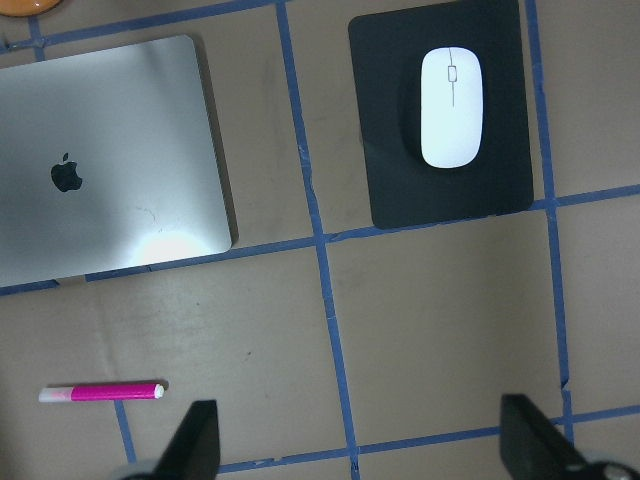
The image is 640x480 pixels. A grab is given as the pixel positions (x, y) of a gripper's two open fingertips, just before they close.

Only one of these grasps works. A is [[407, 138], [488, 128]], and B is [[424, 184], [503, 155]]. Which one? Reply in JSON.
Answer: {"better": "A", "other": "slips"}

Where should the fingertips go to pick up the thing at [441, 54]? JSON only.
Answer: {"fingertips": [[408, 110], [488, 108]]}

